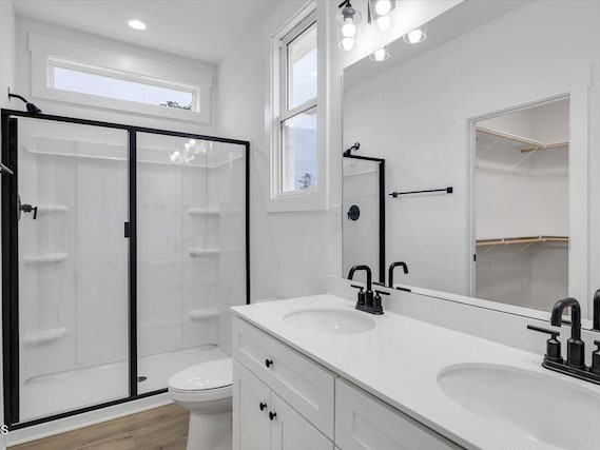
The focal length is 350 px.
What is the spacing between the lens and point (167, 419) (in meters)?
2.32

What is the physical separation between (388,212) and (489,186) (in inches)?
18.1

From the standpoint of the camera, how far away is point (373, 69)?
1635 mm

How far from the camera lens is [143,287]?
2.66m

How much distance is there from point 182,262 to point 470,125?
7.77ft

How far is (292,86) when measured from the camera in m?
2.37

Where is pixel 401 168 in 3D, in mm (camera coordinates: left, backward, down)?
(-440, -1498, -247)

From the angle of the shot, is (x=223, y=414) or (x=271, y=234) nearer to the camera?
(x=223, y=414)

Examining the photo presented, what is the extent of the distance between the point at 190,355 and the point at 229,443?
1.18m

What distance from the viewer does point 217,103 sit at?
3.60 metres

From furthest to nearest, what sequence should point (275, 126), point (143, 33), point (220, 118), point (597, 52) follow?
point (220, 118) > point (143, 33) > point (275, 126) > point (597, 52)

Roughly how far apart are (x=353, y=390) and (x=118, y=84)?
3395 mm

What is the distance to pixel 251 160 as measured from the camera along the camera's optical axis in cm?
281

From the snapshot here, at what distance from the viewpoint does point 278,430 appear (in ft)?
4.08

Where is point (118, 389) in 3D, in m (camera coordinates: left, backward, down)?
(1.27, -2.48, 1.15)

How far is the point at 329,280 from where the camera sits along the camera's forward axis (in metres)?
1.93

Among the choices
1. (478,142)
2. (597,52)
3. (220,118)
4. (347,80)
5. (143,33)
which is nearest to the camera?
(597,52)

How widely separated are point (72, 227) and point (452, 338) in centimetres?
256

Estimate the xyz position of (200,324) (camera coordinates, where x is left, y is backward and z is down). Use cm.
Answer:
(83, -296, 83)

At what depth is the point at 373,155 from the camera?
1645 mm

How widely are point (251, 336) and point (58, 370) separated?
191 centimetres

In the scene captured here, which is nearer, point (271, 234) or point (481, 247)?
point (481, 247)

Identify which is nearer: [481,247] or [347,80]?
[481,247]
